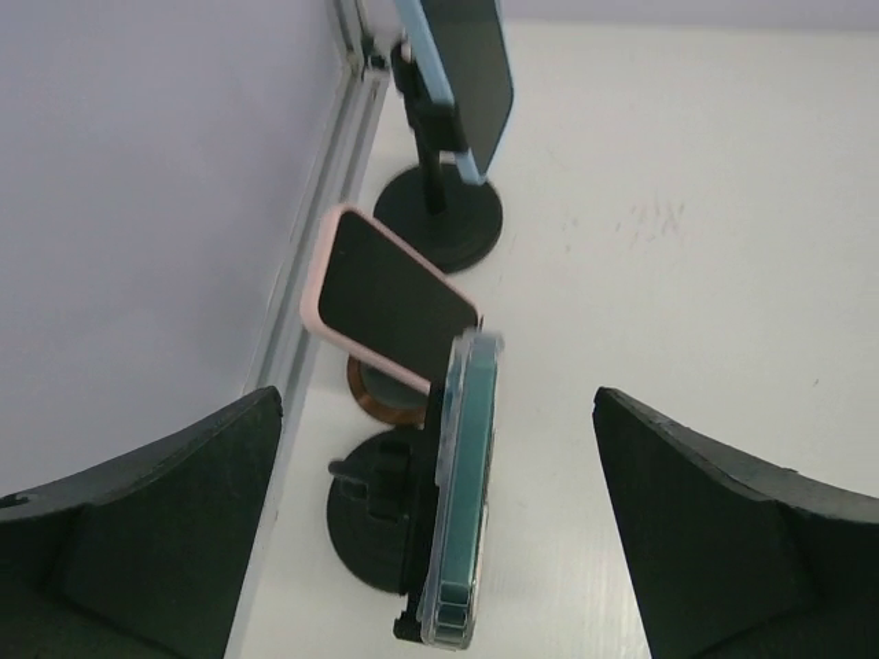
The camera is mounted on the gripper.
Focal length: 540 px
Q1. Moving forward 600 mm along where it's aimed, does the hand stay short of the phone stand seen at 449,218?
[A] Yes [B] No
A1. [B] No

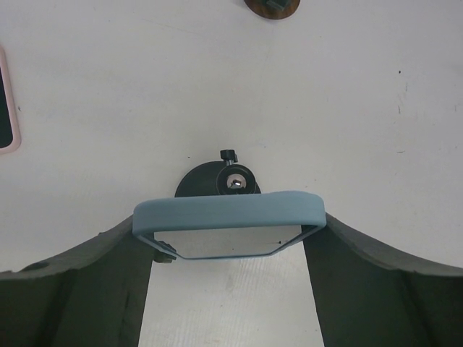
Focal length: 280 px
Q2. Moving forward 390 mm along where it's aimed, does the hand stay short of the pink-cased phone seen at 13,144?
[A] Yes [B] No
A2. [B] No

